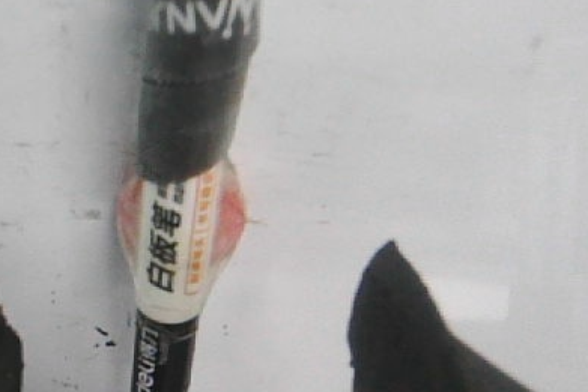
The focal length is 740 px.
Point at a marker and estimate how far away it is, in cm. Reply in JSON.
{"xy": [181, 200], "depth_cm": 15.4}
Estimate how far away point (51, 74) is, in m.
0.168
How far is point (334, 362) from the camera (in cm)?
20.3
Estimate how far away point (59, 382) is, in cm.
21.3
